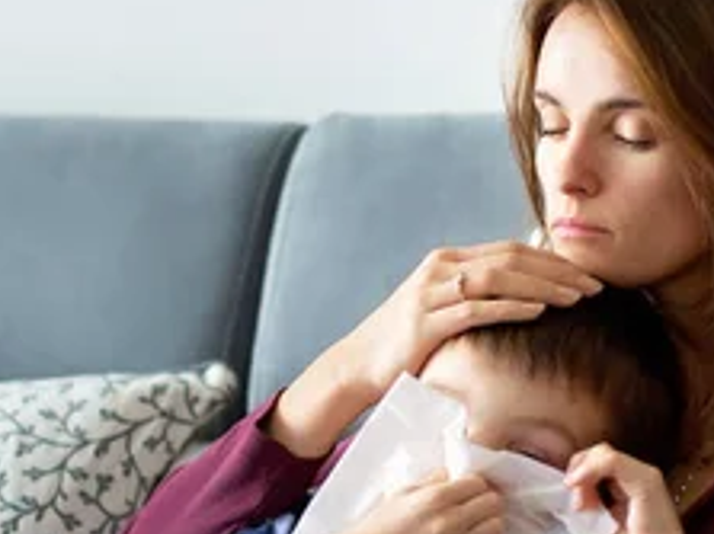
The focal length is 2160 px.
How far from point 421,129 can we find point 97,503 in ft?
1.51

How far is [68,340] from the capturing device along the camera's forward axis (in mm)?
2132

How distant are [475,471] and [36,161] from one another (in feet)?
2.72

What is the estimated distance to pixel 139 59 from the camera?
255 centimetres

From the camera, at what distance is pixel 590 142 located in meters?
1.62

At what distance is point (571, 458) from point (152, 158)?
0.77m

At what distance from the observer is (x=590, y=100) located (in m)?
1.62

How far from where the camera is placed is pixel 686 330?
1.69 metres

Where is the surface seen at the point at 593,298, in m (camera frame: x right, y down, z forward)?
(0.18, 0.02, 1.62)

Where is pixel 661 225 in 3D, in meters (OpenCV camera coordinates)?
(0.23, -0.03, 1.62)

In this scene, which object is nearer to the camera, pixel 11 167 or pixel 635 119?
pixel 635 119

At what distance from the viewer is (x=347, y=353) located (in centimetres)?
174

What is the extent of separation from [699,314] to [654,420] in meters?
0.13

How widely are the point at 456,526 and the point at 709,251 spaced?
12.6 inches

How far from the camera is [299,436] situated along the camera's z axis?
1.76 m

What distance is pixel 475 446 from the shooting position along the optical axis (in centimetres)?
155

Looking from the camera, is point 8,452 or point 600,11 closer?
point 600,11

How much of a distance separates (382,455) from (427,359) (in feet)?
0.30

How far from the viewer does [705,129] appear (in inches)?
62.6

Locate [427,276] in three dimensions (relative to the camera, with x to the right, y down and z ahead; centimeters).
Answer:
(5, 1, 168)

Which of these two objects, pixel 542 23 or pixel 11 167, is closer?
pixel 542 23
